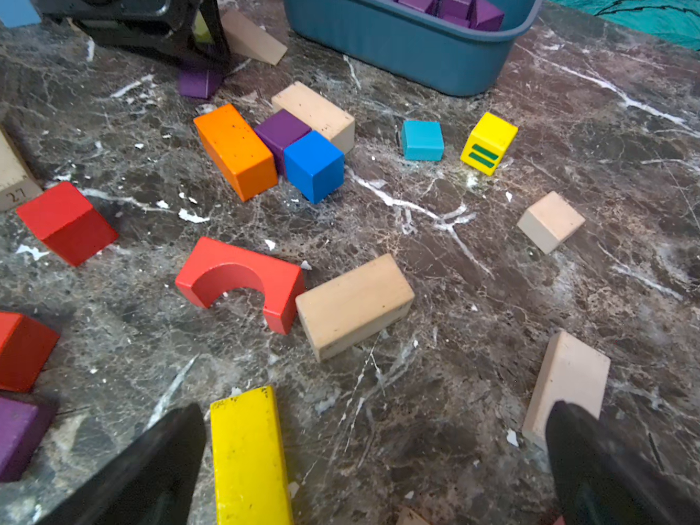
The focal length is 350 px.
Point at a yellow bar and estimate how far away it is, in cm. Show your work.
Location: (247, 452)
Edges: (213, 467), (284, 457)
Apparent span = √((284 - 213)² + (467 - 457)²) = 72 px
Real span ≈ 3.2 cm
Distance = focal length × real span / apparent span = 350 × 3.2 / 72 = 15.6 cm
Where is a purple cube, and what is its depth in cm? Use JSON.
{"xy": [282, 130], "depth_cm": 25.1}
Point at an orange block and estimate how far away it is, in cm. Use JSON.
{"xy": [235, 153], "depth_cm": 23.6}
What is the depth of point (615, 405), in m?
0.202
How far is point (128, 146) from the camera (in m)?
0.268
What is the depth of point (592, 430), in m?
0.081
